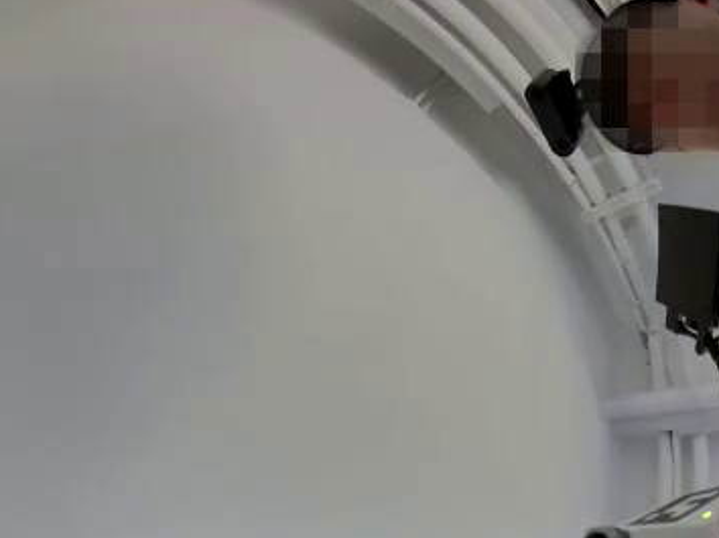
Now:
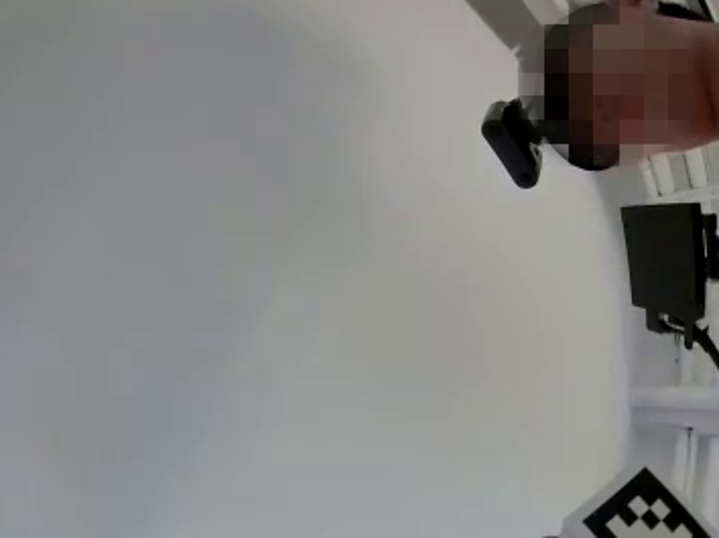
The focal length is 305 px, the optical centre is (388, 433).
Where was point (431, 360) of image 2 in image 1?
[330, 451]
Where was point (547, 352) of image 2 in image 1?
[474, 403]
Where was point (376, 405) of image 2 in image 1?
[279, 502]
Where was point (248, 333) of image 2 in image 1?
[163, 469]
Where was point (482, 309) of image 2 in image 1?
[383, 389]
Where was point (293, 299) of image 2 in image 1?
[193, 434]
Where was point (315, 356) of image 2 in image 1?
[218, 475]
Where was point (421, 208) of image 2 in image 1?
[305, 315]
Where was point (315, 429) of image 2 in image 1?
[228, 531]
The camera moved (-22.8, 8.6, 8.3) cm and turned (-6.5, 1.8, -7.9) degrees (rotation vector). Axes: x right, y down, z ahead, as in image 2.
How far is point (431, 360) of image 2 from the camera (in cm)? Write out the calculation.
Same point in image 1: (330, 451)
Lens distortion: small
With the camera's turn undone = (330, 451) rotated by (6.5, -1.8, 7.9) degrees = (320, 408)
Disparity in x = 320 - 431 = -111 px
Pixels from centre = 320 - 388 = -68 px
Depth = (focal length * move right - pixels from centre * move ahead) / disparity = (305 * (-22.8) - (-68) * 8.3) / (-111) = (-6954 - (-564.4)) / (-111) = -6389.6 / (-111) = 57.6 cm
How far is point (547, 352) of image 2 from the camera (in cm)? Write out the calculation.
Same point in image 1: (474, 403)
Lens distortion: too large to triangulate
Estimated depth: about 87.1 cm
